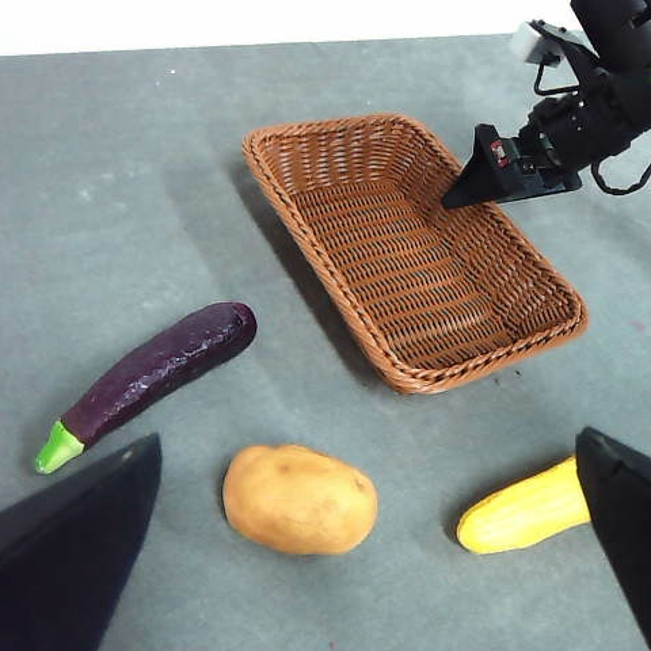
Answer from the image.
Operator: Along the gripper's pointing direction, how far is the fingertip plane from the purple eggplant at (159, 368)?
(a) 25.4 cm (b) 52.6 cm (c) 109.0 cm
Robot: a
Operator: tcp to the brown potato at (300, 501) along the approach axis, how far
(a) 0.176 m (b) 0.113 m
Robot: a
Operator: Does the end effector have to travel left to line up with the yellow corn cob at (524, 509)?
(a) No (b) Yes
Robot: a
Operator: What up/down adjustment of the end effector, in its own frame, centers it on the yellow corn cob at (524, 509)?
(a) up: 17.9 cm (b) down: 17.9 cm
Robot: b
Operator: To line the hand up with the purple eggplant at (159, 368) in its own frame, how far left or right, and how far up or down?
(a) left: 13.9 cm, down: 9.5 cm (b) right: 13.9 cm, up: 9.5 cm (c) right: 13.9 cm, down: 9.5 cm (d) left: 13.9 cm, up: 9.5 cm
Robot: a
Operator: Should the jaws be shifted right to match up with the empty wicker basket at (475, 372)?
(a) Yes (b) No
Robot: a
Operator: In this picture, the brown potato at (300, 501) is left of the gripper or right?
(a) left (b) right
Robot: a
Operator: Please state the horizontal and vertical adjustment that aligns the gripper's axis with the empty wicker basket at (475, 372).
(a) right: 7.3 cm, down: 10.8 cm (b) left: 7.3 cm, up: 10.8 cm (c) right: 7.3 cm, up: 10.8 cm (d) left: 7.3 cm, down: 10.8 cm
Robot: a
